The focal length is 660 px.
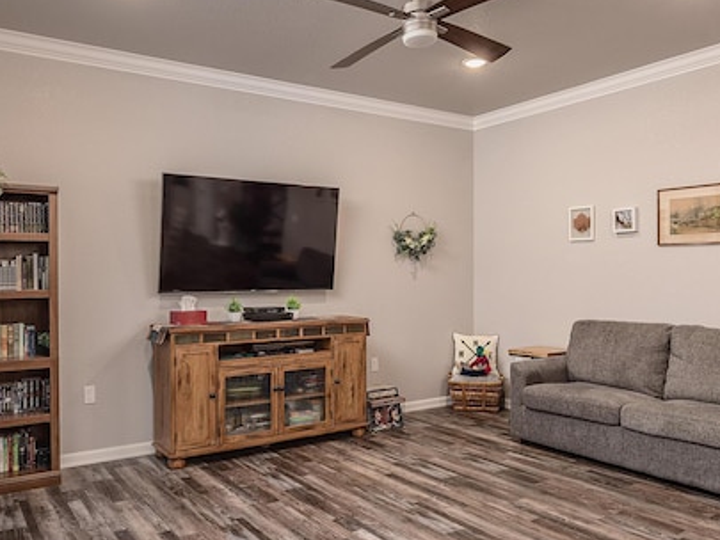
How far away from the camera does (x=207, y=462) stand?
441cm

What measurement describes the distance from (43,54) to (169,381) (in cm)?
220

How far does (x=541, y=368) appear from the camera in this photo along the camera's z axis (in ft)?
15.7

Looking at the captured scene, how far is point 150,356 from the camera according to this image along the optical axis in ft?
15.2

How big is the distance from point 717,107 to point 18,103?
4506mm

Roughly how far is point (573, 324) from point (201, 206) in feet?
9.77

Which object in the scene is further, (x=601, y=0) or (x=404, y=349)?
(x=404, y=349)

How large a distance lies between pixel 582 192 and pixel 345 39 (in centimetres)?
232

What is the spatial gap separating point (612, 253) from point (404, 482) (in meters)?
2.50

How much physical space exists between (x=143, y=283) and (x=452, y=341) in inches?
113

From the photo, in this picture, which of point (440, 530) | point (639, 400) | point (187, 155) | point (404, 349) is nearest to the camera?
point (440, 530)

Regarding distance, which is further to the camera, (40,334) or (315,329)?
(315,329)

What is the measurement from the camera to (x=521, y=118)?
19.2ft

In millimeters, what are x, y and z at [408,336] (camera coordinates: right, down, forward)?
(434, 603, 5893)

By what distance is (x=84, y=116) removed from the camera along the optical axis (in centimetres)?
448

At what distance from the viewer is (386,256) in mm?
5797

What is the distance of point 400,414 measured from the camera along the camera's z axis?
533 centimetres

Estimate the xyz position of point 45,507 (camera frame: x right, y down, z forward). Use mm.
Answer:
(-1691, 1281, 3568)

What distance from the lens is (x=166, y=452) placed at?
14.3ft

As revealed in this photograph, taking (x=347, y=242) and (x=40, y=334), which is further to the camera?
(x=347, y=242)

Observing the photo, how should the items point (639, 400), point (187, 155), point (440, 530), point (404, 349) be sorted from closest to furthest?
1. point (440, 530)
2. point (639, 400)
3. point (187, 155)
4. point (404, 349)

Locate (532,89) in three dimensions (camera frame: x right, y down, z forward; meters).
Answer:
(1.39, -1.45, 5.37)

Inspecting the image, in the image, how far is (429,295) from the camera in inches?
238
